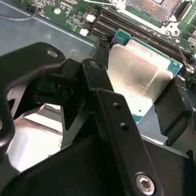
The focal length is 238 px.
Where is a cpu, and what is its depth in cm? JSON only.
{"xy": [135, 73], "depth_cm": 14.8}
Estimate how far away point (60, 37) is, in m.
0.291
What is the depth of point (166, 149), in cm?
9.4
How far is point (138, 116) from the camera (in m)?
0.160
